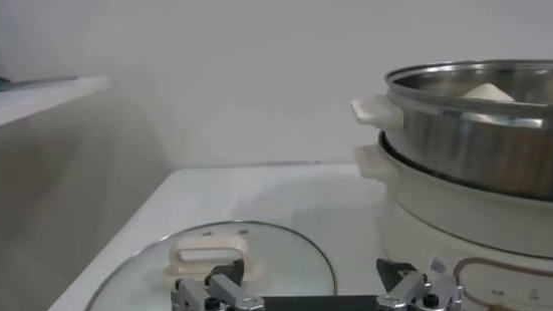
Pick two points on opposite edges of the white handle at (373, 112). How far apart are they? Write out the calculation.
True span ~ 4.9 cm
Edge pixels: (353, 112), (401, 112)
Span in pixels = 401 - 353 = 48 px
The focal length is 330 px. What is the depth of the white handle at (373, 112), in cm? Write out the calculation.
Distance from the camera = focal length * true span / span in pixels = 330 * 4.9 / 48 = 33.7 cm
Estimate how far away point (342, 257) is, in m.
0.437
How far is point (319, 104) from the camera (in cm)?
67.1
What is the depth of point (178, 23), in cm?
61.4
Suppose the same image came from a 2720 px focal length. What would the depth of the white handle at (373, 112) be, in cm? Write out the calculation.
Distance from the camera = focal length * true span / span in pixels = 2720 * 4.9 / 48 = 277.7 cm
